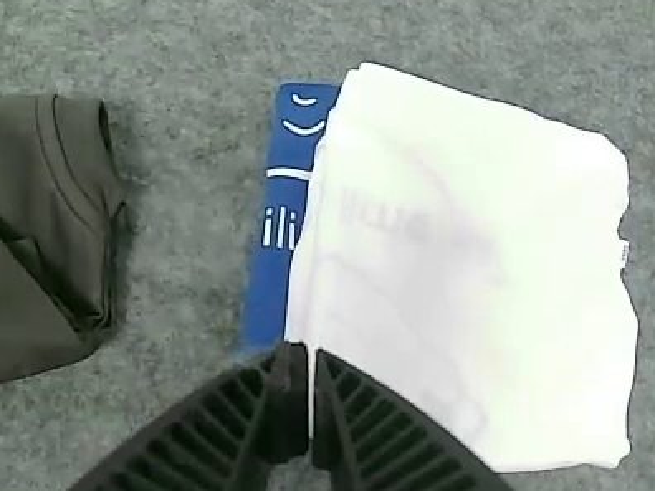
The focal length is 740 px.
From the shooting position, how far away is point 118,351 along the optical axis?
0.33 meters

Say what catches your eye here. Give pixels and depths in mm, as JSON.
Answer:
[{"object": "blue shirt", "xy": [285, 209], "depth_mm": 339}, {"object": "white shirt", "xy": [477, 275], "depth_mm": 313}]

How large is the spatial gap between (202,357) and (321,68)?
0.539ft

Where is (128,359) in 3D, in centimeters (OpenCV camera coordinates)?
(-8.6, 4.9, 32.8)

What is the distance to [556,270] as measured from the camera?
311 millimetres

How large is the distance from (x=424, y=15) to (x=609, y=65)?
0.12 m

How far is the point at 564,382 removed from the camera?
0.985 ft

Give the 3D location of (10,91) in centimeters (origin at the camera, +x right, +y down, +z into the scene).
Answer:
(-14.5, -7.1, 35.0)

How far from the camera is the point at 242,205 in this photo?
361mm

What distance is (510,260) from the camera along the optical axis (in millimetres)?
314

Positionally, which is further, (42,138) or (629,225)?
(629,225)

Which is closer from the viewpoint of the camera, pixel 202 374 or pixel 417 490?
pixel 417 490

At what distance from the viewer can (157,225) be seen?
348mm

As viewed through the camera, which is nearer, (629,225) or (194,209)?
(194,209)

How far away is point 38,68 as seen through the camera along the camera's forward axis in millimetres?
356

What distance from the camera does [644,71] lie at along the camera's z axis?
0.45m

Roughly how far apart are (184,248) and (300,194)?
0.195 ft

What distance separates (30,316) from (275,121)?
137 millimetres
